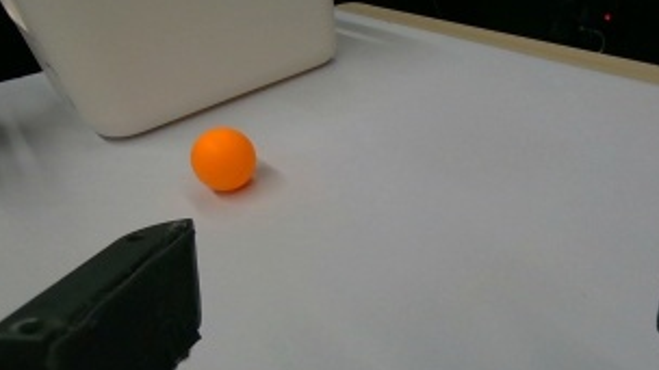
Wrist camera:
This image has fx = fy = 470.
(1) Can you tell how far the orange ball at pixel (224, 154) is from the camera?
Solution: About 11.3 in.
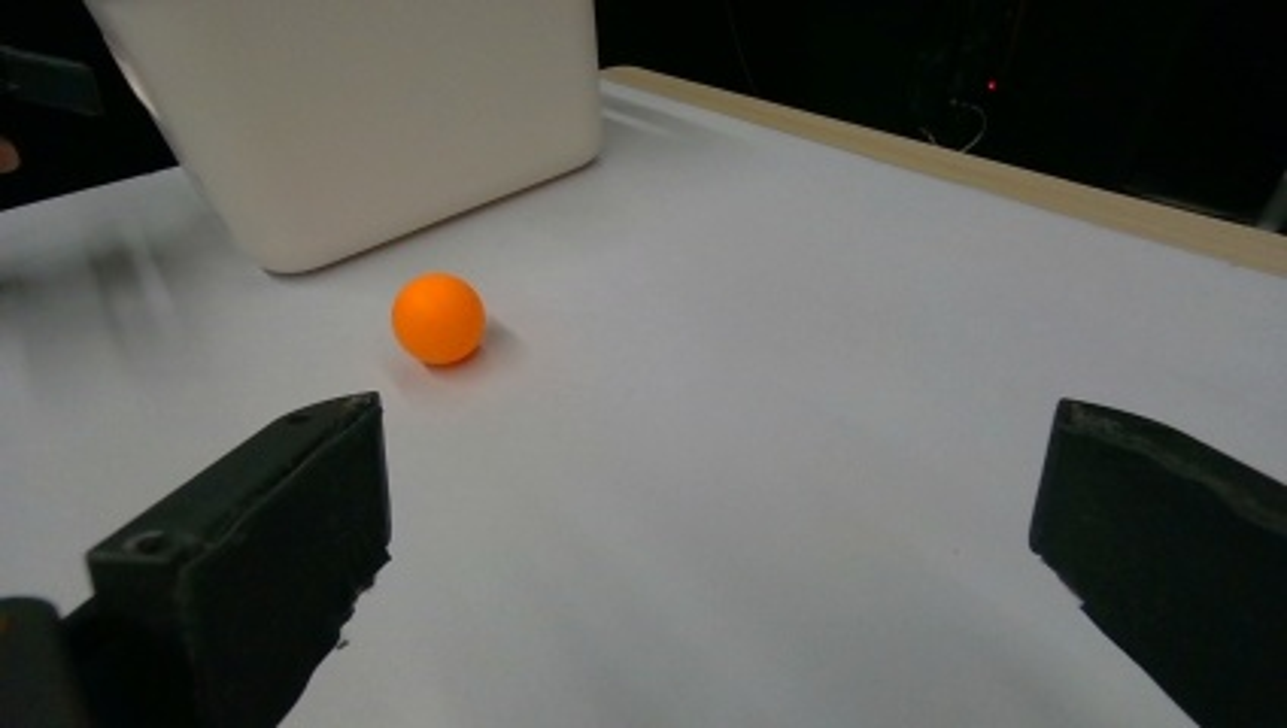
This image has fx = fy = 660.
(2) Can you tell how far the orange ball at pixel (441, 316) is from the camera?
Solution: About 11.0 in.
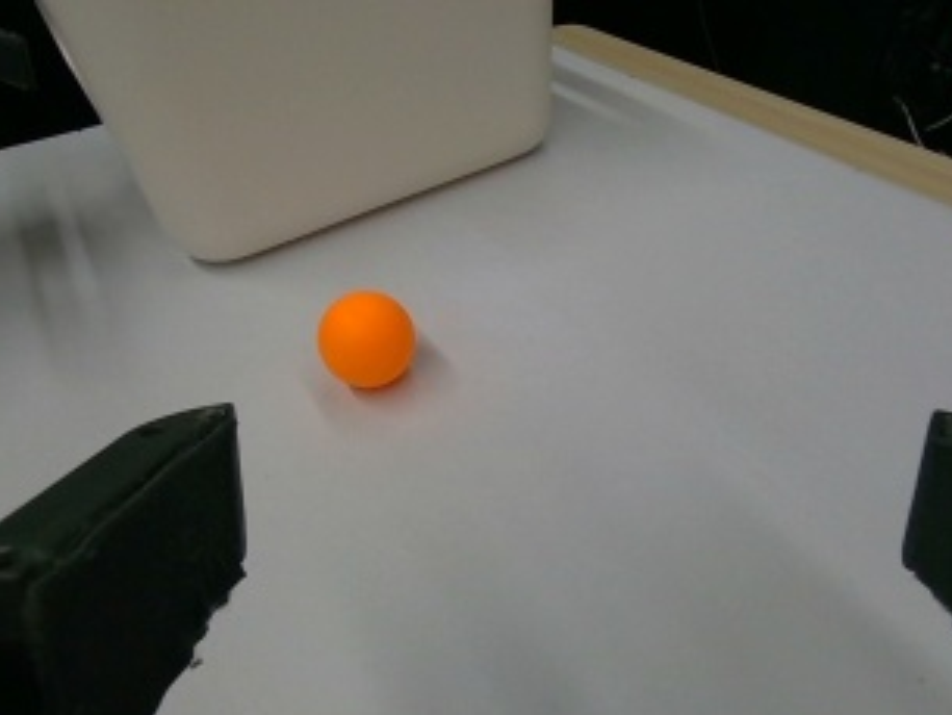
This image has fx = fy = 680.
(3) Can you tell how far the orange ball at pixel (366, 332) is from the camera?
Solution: About 10.5 in.
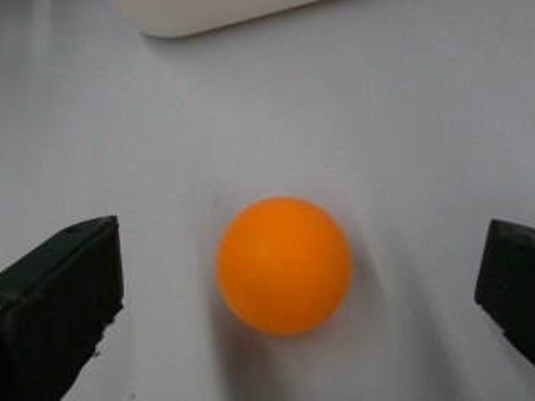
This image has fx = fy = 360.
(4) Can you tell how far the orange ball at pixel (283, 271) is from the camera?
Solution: About 3.7 in.
